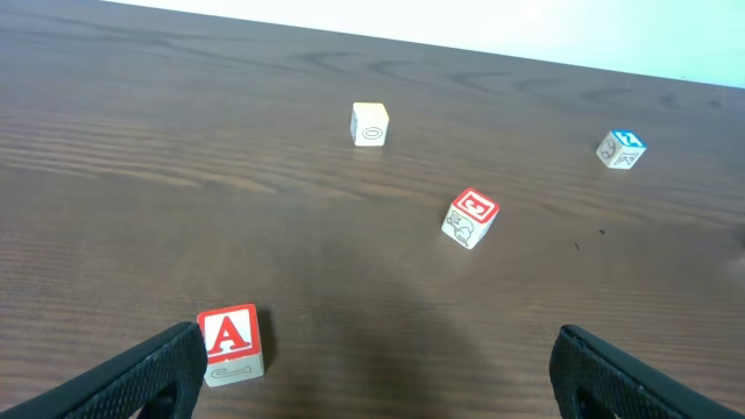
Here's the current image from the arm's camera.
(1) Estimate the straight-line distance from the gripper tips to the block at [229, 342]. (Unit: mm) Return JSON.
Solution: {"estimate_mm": 127}
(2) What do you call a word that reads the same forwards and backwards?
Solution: It is called a palindrome.
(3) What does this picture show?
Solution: Four small blocks, some with letters and pictures on their sides, are spread out on a dark wood-grain surface, with two dark gripper fingers at the bottom.
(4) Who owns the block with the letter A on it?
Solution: The photo can't tell.
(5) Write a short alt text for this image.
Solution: Small toy blocks scattered across a brown tabletop in front of a gripper.
